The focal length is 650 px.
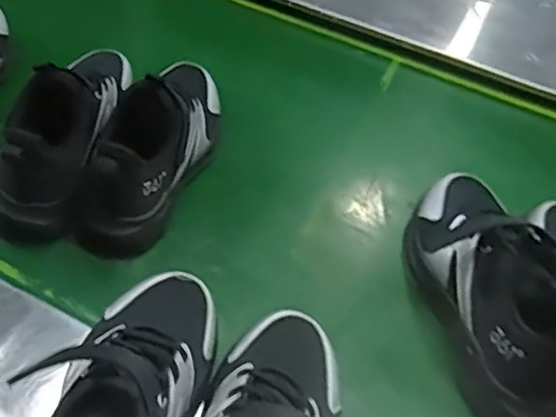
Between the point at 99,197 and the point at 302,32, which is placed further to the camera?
the point at 302,32

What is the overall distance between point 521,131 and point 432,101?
4.21 inches

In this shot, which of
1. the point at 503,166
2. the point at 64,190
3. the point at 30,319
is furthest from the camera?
the point at 503,166

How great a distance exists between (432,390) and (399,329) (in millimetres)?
56

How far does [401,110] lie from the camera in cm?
81.4

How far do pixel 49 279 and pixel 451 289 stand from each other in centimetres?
34.9

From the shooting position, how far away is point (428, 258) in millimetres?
614

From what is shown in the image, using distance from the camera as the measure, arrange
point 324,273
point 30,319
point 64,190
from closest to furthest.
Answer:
1. point 30,319
2. point 64,190
3. point 324,273

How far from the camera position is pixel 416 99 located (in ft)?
2.708

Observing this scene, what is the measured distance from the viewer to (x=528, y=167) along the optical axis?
80.1 cm

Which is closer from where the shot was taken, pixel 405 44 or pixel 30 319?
pixel 30 319

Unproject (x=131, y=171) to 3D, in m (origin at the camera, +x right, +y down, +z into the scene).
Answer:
(-0.127, -0.032, 0.547)

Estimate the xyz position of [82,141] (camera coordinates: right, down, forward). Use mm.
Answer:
(-172, -59, 549)

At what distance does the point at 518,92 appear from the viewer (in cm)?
84.6

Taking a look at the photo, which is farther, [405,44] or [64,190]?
[405,44]

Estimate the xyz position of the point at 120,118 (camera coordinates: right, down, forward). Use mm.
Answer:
(-140, -81, 562)

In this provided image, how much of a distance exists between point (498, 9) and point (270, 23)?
1.103 ft

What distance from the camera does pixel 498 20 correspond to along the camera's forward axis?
0.952 meters

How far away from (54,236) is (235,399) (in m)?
0.252

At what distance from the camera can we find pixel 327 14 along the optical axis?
2.913 feet

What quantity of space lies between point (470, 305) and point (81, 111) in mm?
366

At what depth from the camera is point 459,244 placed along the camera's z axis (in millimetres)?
597

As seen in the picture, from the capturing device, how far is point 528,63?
0.914 metres
